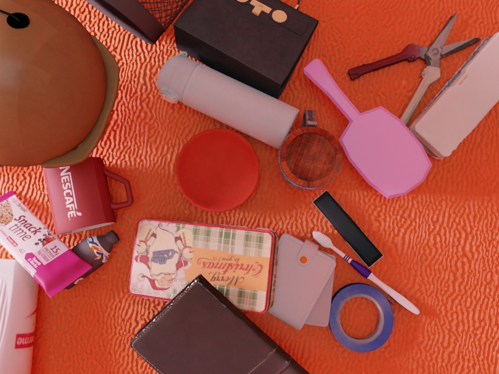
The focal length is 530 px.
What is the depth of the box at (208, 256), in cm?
73.9
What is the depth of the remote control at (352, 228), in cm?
76.2
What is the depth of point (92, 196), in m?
0.724
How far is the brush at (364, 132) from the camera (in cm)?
75.3
